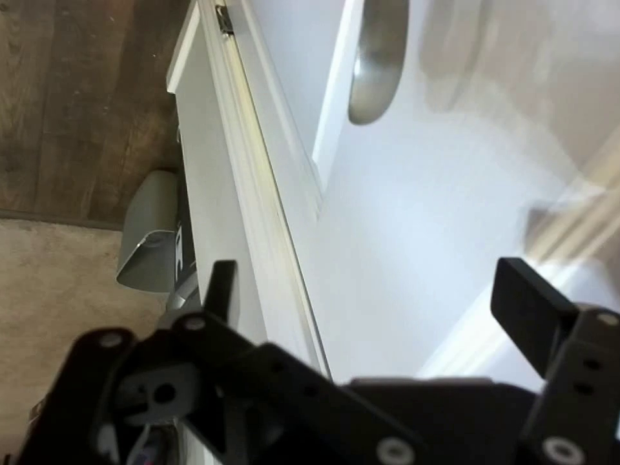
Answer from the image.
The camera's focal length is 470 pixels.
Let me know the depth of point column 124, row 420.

10.5 cm

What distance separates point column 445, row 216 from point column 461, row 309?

6.2 cm

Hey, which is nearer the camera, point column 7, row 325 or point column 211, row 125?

Point column 211, row 125

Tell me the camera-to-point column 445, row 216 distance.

32.0 cm

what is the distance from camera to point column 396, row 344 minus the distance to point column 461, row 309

5.1 cm

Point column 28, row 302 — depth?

170.8 cm

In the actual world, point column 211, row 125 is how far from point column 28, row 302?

131.8 cm

